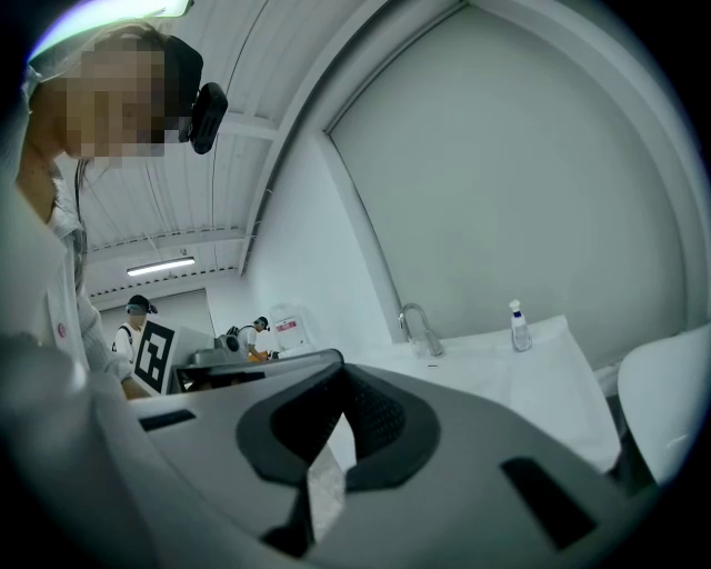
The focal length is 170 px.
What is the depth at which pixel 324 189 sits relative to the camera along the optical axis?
3.622 ft

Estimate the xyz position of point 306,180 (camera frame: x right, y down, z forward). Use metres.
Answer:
(-0.383, -0.874, 1.259)

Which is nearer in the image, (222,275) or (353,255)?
(353,255)

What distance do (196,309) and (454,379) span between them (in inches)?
206.59

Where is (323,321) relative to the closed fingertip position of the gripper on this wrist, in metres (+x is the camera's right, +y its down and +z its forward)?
(-0.231, 0.270, 1.307)

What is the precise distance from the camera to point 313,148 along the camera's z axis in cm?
111.1

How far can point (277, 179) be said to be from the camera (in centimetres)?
168.9

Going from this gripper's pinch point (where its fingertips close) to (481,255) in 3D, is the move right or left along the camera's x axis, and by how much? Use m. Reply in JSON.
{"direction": "right", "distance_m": 0.603}

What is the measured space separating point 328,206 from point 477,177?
35.74 inches

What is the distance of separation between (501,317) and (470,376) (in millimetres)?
360

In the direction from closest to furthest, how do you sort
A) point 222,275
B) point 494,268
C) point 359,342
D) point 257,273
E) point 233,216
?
1. point 494,268
2. point 359,342
3. point 233,216
4. point 257,273
5. point 222,275

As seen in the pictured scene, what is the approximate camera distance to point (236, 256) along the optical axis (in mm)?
3437

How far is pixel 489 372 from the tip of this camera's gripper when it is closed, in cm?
60.8

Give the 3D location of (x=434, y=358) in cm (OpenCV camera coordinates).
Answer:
(35.9, 32.0, 64.4)

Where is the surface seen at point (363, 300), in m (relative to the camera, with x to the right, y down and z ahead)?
(0.075, 0.101, 1.019)

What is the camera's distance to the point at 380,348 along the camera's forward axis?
0.95 metres

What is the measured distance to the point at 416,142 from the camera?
2.438 ft

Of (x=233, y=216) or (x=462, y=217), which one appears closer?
(x=462, y=217)

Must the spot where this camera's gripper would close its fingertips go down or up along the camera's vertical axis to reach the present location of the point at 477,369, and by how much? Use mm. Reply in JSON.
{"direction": "down", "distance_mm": 246}

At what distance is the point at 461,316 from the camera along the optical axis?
2.488 feet

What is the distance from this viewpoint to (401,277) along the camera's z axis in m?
0.98

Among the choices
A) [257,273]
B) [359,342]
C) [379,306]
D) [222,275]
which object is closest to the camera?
[379,306]

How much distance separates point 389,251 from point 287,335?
126.9 centimetres

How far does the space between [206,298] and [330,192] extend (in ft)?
14.96

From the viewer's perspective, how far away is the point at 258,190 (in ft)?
5.74

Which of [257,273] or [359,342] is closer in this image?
[359,342]

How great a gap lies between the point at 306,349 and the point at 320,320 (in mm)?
397
